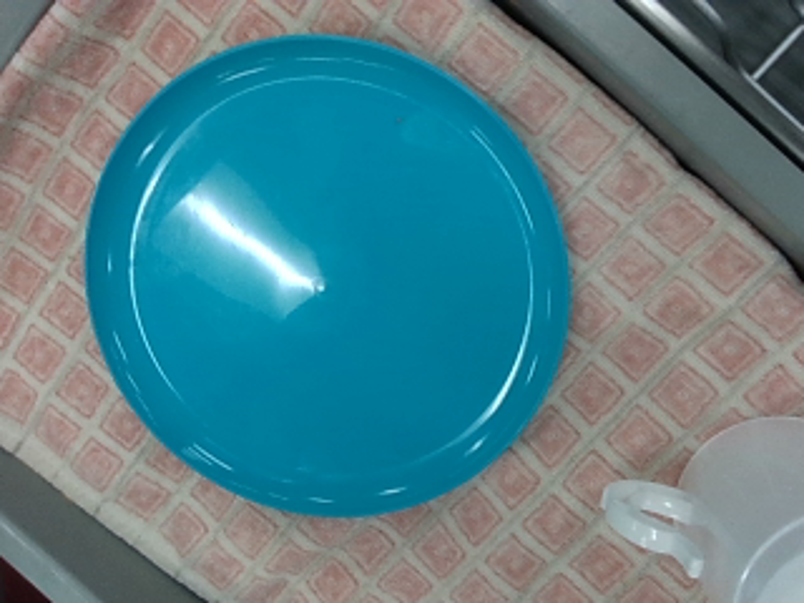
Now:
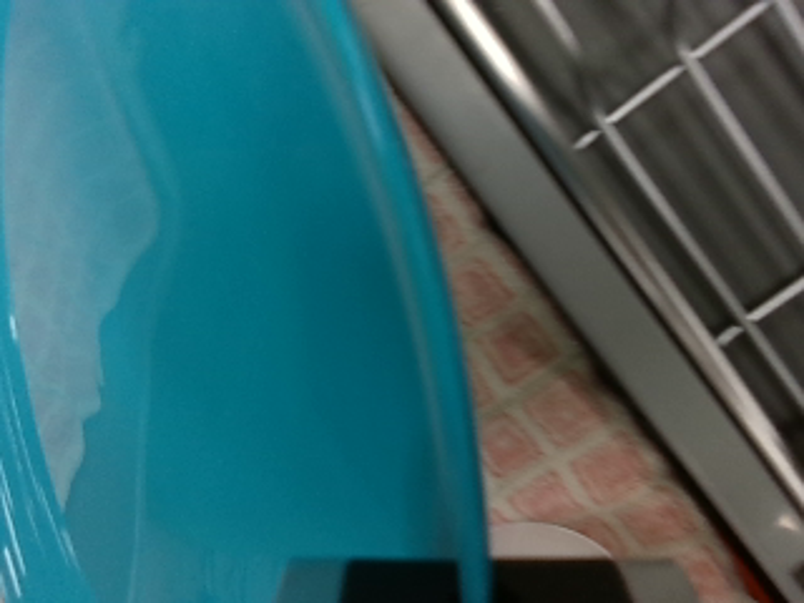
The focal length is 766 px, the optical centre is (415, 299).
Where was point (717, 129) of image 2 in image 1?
out of view
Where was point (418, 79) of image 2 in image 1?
[621, 56]
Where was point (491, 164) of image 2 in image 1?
[688, 108]
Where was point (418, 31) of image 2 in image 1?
[616, 20]
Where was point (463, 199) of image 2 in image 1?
[660, 150]
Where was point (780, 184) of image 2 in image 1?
out of view
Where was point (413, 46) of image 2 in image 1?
[614, 32]
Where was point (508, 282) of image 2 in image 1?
[708, 211]
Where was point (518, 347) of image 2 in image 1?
[726, 264]
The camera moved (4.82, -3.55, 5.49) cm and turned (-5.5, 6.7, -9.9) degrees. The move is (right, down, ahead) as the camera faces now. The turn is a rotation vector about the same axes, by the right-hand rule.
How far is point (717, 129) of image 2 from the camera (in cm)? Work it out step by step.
Same point in image 1: out of view, so can't triangulate
Estimated depth ≈ 25.8 cm
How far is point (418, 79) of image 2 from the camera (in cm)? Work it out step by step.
Same point in image 1: (621, 56)
Lens distortion: small
Corrected for the turn = (621, 56) rotated by (5.5, -6.7, 9.9) degrees = (578, 13)
Shift in x = 578 - 418 = 160 px
Pixels from centre = 578 - 415 = 163 px
Depth = (focal length · move right - pixels from centre · move ahead) / shift = (766 · 4.82 - 163 · 5.49) / 160 = (3692.12 - 894.87) / 160 = 2797.25 / 160 = 17.5 cm
